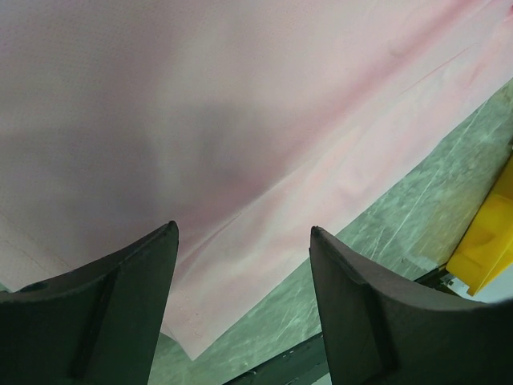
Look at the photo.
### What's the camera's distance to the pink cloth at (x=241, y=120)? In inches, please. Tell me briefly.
Looks like 6.4 inches.

